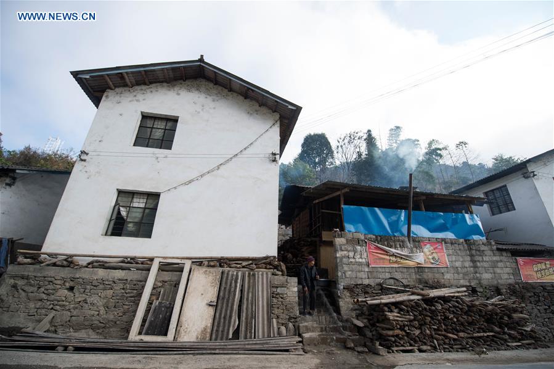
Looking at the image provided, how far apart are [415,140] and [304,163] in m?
20.4

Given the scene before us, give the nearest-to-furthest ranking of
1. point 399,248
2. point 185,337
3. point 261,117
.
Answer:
point 185,337, point 399,248, point 261,117

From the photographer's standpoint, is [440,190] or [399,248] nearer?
[399,248]

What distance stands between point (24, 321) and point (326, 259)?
32.3ft

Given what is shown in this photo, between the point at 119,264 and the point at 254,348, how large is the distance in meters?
4.51

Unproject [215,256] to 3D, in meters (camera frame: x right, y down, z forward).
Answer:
(-1.93, 2.28, 7.23)

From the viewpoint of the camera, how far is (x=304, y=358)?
5.10m

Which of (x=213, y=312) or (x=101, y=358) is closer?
(x=101, y=358)

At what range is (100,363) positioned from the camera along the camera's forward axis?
439 centimetres

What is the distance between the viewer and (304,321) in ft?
21.4

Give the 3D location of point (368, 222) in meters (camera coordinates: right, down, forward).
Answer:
(3.45, 1.42, 8.56)

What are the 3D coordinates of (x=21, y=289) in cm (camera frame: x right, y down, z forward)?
(-687, 283, 614)

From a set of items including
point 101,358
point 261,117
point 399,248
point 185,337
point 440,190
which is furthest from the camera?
point 440,190

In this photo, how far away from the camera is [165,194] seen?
784 cm

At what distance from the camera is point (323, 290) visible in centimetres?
848

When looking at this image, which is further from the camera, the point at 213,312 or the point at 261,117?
the point at 261,117

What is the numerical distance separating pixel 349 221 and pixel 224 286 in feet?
15.7

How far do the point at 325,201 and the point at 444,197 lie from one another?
5.17 metres

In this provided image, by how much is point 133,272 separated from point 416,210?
12.2 meters

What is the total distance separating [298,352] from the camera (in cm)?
536

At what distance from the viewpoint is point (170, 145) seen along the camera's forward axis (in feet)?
29.1

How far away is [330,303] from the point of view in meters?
7.64

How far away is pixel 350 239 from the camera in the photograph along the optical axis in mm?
7883
